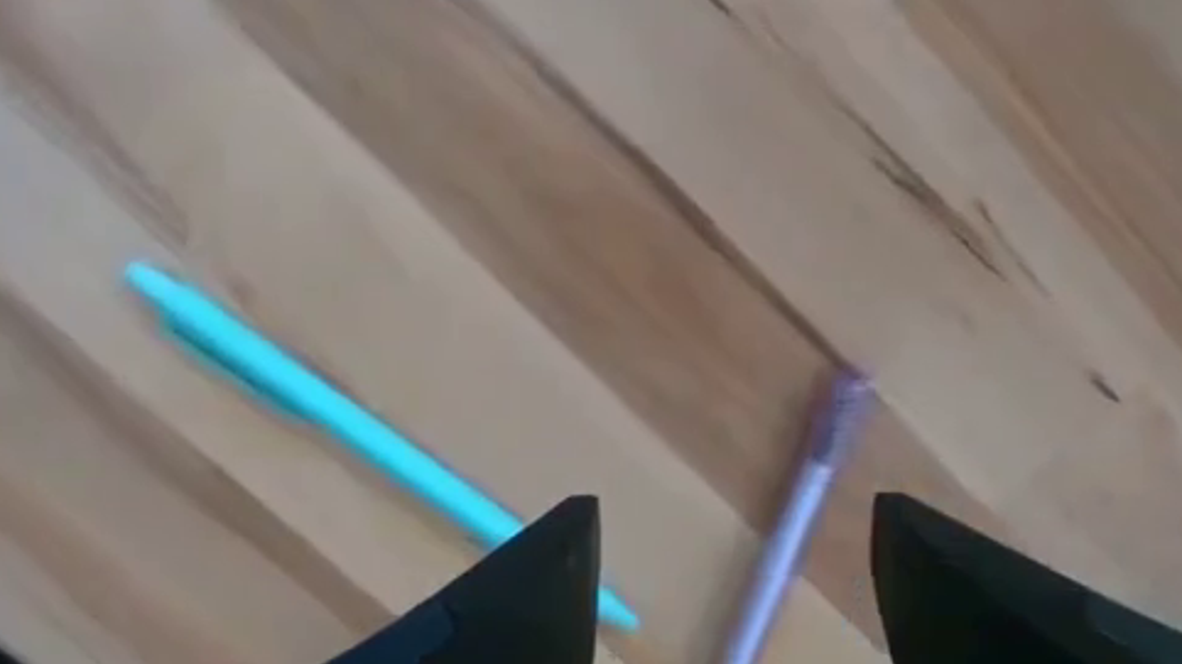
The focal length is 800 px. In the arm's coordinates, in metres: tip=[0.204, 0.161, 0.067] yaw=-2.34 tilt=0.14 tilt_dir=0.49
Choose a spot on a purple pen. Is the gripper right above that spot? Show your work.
Purple pen: at (766, 579)
Going straight down, the gripper lands at: (762, 366)
Offset right in the image ≈ 0.003 m
Offset up in the image ≈ -0.055 m
Image right, in the arm's axes = (cos(yaw), sin(yaw)) = (cos(-2.34), sin(-2.34)) = (-0.696, -0.718)
Image up, in the arm's axes = (-sin(yaw), cos(yaw)) = (0.718, -0.696)
Move = offset right × image right + offset up × image up = 0.003 × (-0.696, -0.718) + (-0.055) × (0.718, -0.696) = (-0.042, 0.036) m
New position = tip + move = (0.204, 0.161) + (-0.042, 0.036) = (0.162, 0.197) m
Distance to move = √((-0.042)² + 0.036²) = 0.055 m
Lined up (within 0.02 m)? 0.055 ≥ 0.02, so no
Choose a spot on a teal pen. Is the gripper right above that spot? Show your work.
Teal pen: at (373, 447)
Going straight down, the gripper lands at: (762, 366)
Offset right in the image ≈ -0.092 m
Offset up in the image ≈ -0.021 m
Image right, in the arm's axes = (cos(yaw), sin(yaw)) = (cos(-2.34), sin(-2.34)) = (-0.696, -0.718)
Image up, in the arm's axes = (-sin(yaw), cos(yaw)) = (0.718, -0.696)
Move = offset right × image right + offset up × image up = -0.092 × (-0.696, -0.718) + (-0.021) × (0.718, -0.696) = (0.049, 0.081) m
New position = tip + move = (0.204, 0.161) + (0.049, 0.081) = (0.253, 0.242) m
Distance to move = √(0.049² + 0.081²) = 0.095 m
Lined up (within 0.02 m)? 0.095 ≥ 0.02, so no
